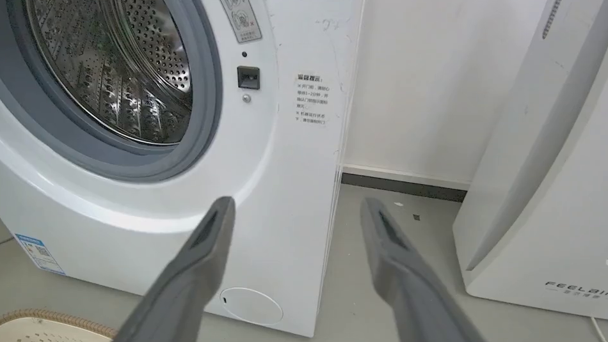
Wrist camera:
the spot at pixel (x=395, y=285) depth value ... 8.2 cm
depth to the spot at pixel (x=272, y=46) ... 29.8 cm
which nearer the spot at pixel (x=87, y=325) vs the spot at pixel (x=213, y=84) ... the spot at pixel (x=213, y=84)
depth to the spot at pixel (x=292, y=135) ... 32.7 cm
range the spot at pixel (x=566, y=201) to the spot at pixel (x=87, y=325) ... 73.1 cm
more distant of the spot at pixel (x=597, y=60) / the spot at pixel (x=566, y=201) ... the spot at pixel (x=566, y=201)
